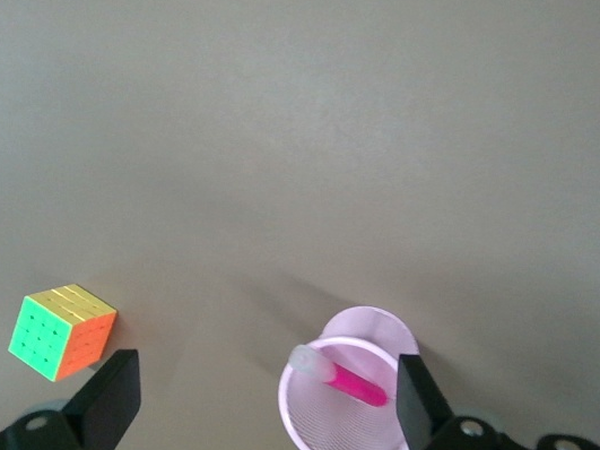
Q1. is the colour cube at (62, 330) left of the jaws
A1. Yes

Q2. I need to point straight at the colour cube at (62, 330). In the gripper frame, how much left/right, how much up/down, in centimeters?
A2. 19.8 centimeters left, 6.1 centimeters down.

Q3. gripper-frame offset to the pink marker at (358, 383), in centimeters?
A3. 5.5 centimeters right, 7.3 centimeters down, 14.4 centimeters forward.

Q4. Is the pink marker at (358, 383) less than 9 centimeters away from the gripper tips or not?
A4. No

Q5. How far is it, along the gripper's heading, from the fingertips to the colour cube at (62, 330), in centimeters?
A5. Approx. 21.9 centimeters.

